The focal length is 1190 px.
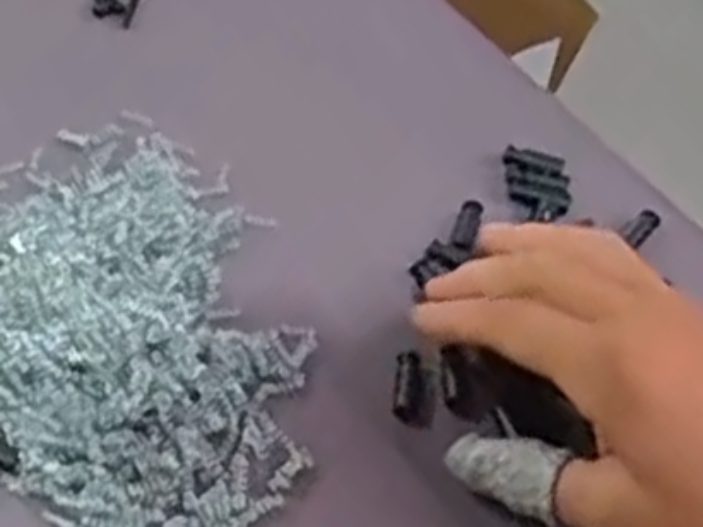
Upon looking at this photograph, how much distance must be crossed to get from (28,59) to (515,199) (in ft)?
0.783

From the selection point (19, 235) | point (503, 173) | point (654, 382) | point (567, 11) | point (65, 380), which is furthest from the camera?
point (567, 11)

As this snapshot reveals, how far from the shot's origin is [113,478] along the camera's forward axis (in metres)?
0.396

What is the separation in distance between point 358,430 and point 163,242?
0.356ft

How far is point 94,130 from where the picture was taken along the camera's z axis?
0.519 m

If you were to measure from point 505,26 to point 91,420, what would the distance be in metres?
0.812

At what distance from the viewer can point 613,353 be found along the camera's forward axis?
1.210 feet

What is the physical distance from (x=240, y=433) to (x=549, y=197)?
0.560 feet

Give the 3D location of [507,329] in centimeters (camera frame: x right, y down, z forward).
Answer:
(5.1, 2.2, 39.5)

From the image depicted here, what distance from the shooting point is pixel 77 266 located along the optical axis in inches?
17.14

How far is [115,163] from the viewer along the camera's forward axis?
19.53 inches

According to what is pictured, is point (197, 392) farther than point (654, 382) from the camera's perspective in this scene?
Yes

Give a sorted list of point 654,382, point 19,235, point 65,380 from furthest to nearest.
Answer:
1. point 19,235
2. point 65,380
3. point 654,382

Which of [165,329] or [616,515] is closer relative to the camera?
[616,515]

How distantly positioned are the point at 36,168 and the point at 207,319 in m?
0.114

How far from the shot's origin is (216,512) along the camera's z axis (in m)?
0.394

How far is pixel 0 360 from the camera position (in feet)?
1.363

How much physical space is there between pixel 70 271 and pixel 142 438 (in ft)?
0.231

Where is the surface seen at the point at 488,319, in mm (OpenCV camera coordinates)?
(46, 19, 402)

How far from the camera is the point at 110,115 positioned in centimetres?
52.9

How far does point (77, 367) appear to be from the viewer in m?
0.411

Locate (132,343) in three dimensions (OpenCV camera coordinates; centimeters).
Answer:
(-7.8, 2.8, 42.1)

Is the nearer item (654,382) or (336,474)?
(654,382)
